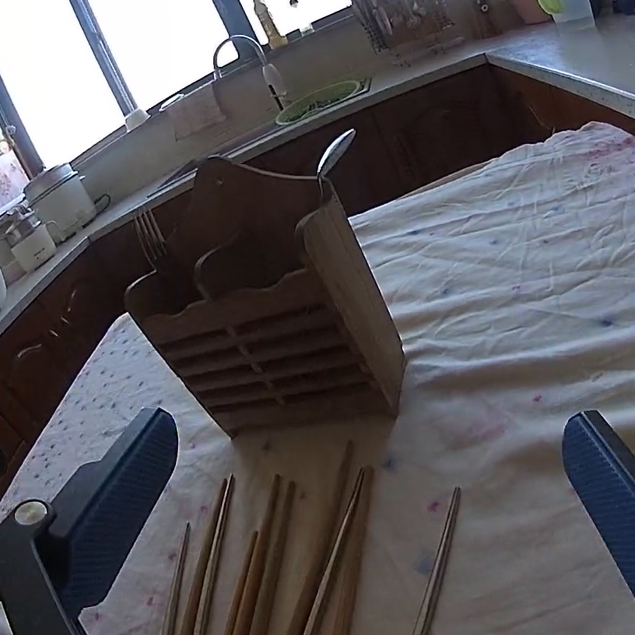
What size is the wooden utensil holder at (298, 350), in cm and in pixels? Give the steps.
Actual span ≈ 18.4 cm
Edges: (197, 176), (310, 422)
Span in pixels = √((310 - 197)² + (422 - 176)²) = 271 px
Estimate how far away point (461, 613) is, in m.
0.170
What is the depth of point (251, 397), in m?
0.313
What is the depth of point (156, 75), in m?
1.916
